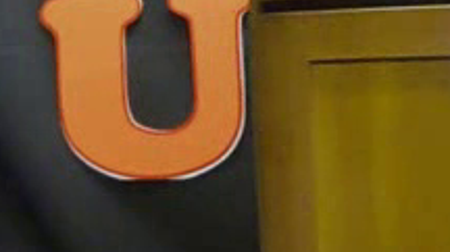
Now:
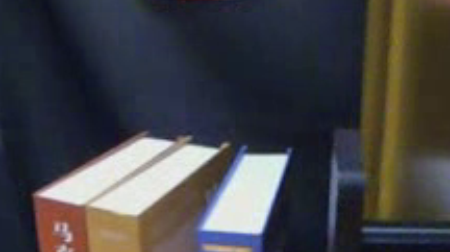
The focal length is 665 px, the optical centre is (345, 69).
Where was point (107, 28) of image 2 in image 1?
[72, 210]
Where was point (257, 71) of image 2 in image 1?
[212, 248]
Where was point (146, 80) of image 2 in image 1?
out of view
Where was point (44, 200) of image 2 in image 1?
out of view
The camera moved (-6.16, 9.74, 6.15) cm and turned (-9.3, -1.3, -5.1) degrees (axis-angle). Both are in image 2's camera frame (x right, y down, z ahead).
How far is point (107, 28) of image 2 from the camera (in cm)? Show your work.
In image 1: (72, 210)
Lens distortion: too large to triangulate
Depth ≈ 82.2 cm
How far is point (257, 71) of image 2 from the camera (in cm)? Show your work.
In image 1: (212, 248)
Lens distortion: too large to triangulate
Depth ≈ 84.3 cm
